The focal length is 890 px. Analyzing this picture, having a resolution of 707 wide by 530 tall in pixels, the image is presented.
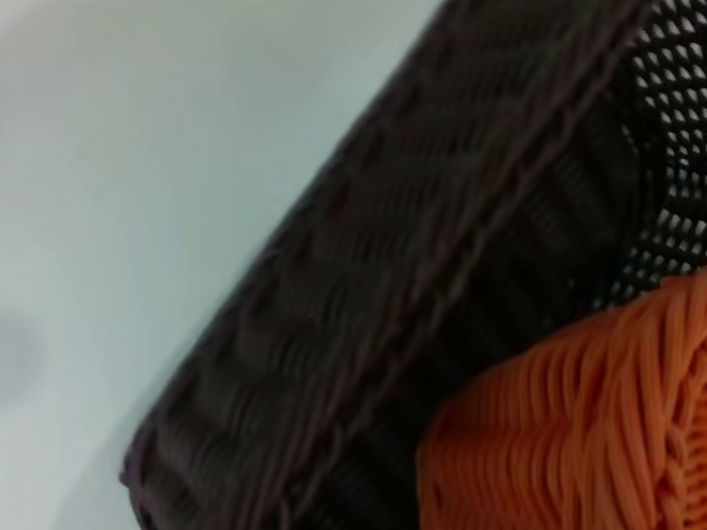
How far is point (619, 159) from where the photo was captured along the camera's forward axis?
37.9 cm

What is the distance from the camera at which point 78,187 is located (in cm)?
24.9

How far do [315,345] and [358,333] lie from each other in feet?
0.06

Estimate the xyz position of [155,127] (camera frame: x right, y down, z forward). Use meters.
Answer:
(-0.057, -0.040, 0.260)

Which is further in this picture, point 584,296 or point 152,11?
point 584,296

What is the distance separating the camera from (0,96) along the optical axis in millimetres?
232

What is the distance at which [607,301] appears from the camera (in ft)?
1.25

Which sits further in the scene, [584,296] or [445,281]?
[584,296]

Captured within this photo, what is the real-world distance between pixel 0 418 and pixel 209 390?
0.187 ft

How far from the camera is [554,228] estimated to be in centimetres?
36.9

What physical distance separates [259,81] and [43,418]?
0.12 meters

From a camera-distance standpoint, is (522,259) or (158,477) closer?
(158,477)

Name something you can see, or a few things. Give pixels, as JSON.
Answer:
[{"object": "orange basket", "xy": [597, 501]}]

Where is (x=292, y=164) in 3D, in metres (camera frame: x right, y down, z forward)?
(-0.020, -0.033, 0.293)

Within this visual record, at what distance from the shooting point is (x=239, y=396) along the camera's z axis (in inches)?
9.05

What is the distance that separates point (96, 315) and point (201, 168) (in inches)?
2.11

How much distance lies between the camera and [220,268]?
28.3cm

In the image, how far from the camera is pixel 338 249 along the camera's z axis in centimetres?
25.1
